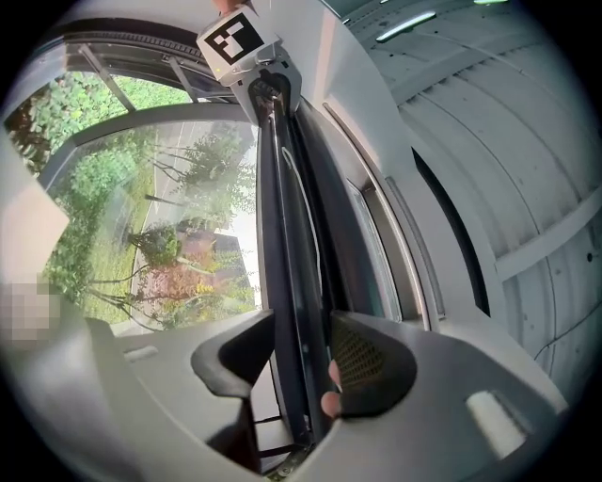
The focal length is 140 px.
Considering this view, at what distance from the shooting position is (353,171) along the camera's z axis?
0.657 metres

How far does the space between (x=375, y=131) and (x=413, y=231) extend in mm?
487

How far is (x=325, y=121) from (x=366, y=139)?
7.74 inches

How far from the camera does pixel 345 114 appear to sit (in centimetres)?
38.2

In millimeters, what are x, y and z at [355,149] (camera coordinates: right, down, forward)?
(119, -194, 262)

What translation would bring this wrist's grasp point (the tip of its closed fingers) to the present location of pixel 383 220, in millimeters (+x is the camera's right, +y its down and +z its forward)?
(494, -171, 646)

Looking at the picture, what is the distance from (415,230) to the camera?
0.594 metres

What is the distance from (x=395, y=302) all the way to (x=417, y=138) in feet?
3.571

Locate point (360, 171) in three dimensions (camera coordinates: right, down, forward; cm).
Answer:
(31.9, -35.7, 66.2)

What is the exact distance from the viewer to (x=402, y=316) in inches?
22.51

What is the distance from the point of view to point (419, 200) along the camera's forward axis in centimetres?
60.5

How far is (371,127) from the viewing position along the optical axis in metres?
0.427

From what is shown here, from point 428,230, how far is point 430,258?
0.459 ft

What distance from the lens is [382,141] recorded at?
0.484 meters

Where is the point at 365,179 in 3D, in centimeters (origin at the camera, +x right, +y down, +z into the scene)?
(37.0, -34.3, 71.7)

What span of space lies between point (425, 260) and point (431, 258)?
0.125 feet

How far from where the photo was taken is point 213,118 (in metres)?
0.291

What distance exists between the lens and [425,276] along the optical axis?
157 mm

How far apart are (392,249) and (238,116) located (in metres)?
0.878
